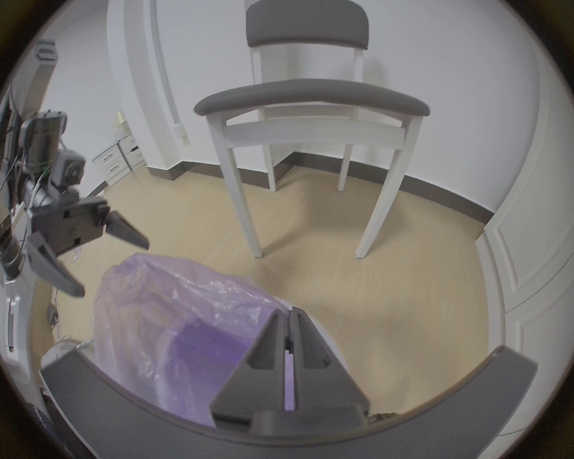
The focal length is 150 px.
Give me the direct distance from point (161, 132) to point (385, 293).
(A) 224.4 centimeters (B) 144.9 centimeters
(B) 144.9 centimeters
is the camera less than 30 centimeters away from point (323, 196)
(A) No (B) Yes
(A) No
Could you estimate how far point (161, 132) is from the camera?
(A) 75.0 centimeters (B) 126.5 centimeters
(A) 75.0 centimeters
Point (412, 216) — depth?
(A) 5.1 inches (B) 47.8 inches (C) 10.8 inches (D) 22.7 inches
(D) 22.7 inches
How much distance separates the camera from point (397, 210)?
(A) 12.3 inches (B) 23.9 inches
(B) 23.9 inches
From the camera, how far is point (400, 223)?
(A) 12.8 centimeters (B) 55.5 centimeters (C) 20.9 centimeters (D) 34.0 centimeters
(B) 55.5 centimeters
